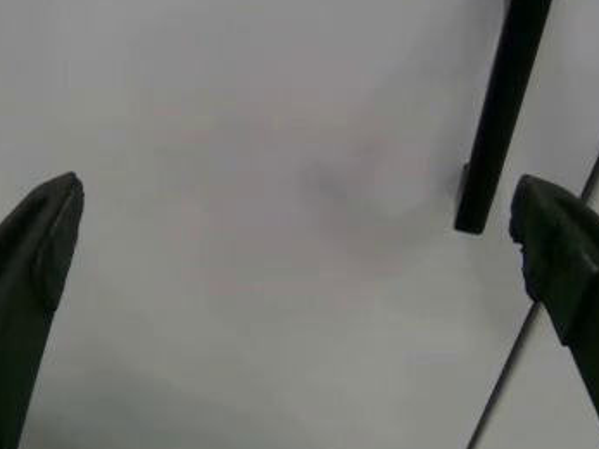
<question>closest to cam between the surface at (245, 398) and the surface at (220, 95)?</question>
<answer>surface at (220, 95)</answer>
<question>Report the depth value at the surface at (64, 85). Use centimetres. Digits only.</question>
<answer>25.0</answer>
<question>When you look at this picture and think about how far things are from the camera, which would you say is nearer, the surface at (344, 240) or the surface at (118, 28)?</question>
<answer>surface at (118, 28)</answer>
